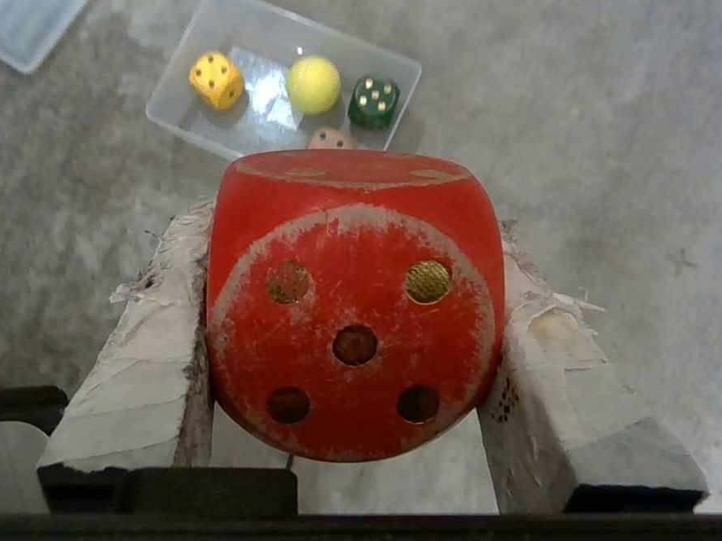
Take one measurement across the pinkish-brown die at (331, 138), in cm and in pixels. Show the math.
True size: about 4.6 cm
Edge pixels: (310, 138), (351, 138)
Size in the image = 351 - 310 = 41 px
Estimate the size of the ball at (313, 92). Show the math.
True size: about 6.4 cm
Edge pixels: (313, 56), (313, 113)
Size in the image = 113 - 56 = 57 px
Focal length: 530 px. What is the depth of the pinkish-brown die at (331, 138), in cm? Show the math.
Depth = focal length * true size / size in the image = 530 * 4.6 / 41 = 59.5 cm
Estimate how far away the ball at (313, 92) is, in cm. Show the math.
Depth = focal length * true size / size in the image = 530 * 6.4 / 57 = 59.5 cm
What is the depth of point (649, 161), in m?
0.607
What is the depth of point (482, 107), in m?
0.629
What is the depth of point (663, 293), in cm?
58.8
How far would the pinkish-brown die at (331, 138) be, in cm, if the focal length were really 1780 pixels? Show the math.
Depth = focal length * true size / size in the image = 1780 * 4.6 / 41 = 199.7 cm
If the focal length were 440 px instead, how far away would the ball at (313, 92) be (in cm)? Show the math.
Depth = focal length * true size / size in the image = 440 * 6.4 / 57 = 49.4 cm
